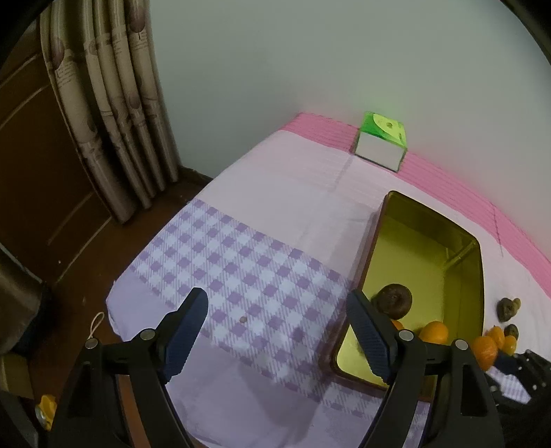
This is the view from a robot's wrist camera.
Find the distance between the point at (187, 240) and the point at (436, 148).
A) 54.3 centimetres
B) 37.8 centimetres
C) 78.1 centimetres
A
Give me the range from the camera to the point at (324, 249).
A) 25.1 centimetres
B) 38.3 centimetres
A
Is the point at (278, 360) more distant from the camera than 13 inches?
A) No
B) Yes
A
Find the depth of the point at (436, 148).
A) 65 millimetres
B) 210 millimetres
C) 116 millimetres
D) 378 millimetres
D
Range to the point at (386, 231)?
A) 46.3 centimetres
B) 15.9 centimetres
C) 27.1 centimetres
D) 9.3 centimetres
C
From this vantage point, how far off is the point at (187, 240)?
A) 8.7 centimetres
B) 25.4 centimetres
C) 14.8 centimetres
B
